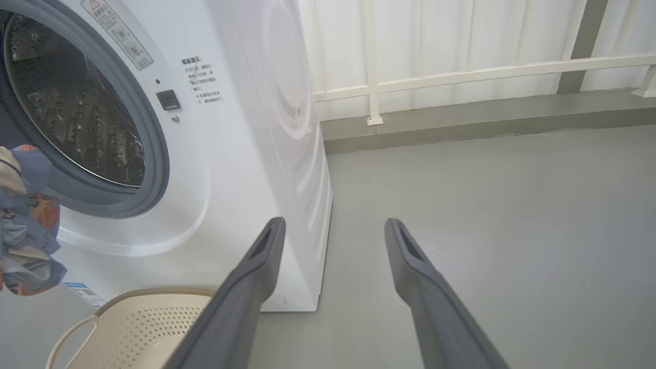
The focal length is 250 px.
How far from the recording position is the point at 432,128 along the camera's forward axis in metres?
1.042

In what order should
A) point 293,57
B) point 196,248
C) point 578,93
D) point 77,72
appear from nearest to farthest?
point 196,248, point 293,57, point 77,72, point 578,93

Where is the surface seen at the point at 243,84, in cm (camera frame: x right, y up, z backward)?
(-9.3, 13.5, -28.2)

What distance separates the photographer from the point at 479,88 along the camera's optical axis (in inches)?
45.67

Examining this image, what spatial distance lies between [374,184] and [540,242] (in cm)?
49.5

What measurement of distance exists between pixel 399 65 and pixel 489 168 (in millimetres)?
573

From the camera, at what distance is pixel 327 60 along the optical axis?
1.104 m

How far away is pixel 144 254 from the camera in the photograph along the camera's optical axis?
459 millimetres

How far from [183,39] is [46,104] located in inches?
18.40

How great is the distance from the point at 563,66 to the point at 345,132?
0.917 m

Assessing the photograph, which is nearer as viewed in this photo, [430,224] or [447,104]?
[430,224]

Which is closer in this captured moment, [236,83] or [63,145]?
[236,83]

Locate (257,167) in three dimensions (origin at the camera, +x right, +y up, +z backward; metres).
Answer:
(-0.088, 0.047, -0.321)

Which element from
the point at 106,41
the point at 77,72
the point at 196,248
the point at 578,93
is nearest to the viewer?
the point at 106,41

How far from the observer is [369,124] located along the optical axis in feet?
3.796

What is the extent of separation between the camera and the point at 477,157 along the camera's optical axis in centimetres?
92.5

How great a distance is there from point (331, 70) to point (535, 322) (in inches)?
44.14

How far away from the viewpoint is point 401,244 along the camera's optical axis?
9.2 cm

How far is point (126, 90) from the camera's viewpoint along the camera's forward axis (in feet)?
0.963

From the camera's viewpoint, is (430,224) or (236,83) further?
(430,224)

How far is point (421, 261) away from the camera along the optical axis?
0.085 meters

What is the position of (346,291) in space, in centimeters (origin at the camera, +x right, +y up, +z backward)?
(4.6, -20.0, -58.3)

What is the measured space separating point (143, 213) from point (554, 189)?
3.367ft
